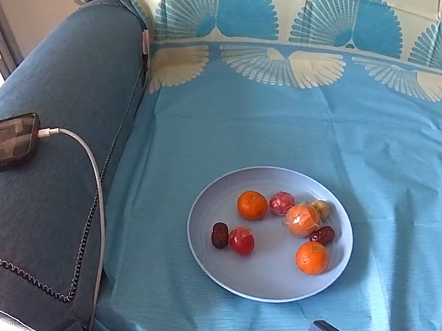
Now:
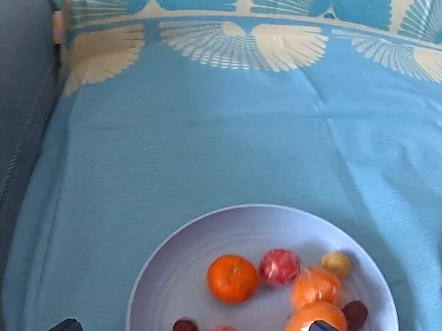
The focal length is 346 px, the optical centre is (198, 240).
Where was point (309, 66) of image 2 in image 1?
[328, 85]
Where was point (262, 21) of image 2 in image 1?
[297, 49]
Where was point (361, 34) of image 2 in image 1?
[376, 61]
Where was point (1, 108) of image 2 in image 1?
[113, 94]
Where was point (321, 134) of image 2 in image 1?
[326, 132]
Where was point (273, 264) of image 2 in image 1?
[277, 200]
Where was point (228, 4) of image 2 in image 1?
[272, 35]
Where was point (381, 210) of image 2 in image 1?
[359, 181]
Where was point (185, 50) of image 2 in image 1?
[239, 67]
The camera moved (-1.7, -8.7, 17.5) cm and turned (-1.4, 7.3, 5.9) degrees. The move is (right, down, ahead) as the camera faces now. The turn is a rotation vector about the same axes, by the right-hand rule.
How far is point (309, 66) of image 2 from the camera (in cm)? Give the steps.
Match in image 1: (328, 85)
Lens distortion: too large to triangulate
Depth: about 44.0 cm
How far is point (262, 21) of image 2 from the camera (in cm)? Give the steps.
Match in image 1: (297, 49)
Lens distortion: too large to triangulate
Depth: about 48.6 cm
